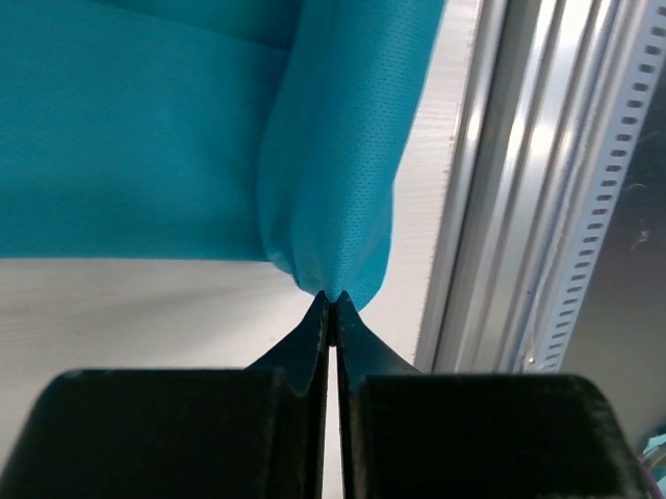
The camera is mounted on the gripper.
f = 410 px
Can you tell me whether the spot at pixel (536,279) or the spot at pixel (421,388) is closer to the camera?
the spot at pixel (421,388)

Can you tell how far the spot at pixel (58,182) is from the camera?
148 mm

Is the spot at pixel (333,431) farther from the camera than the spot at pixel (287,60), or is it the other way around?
the spot at pixel (287,60)

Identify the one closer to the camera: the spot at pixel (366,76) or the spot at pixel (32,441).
the spot at pixel (32,441)

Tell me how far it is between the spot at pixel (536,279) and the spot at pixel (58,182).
300 mm

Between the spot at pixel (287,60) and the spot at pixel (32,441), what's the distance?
163 mm

